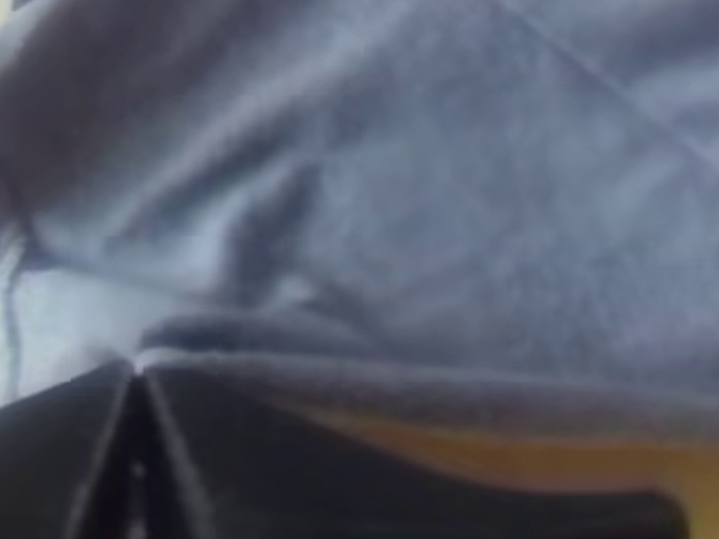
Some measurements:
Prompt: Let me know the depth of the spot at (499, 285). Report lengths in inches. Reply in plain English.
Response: That's 5.9 inches.

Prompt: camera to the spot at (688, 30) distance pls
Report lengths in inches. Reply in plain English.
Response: Looks like 5.6 inches.

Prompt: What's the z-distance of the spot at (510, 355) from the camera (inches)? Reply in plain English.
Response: I'd estimate 5.7 inches.

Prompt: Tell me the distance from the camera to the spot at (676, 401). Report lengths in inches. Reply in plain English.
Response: Roughly 5.4 inches from the viewpoint.

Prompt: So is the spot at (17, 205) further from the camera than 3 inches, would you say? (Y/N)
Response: Y

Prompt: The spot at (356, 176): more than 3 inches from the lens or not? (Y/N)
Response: Y

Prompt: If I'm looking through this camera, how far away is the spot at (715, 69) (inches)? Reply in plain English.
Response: The spot at (715, 69) sits about 5.5 inches away.

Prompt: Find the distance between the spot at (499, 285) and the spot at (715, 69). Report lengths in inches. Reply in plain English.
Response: Just about 2.4 inches.

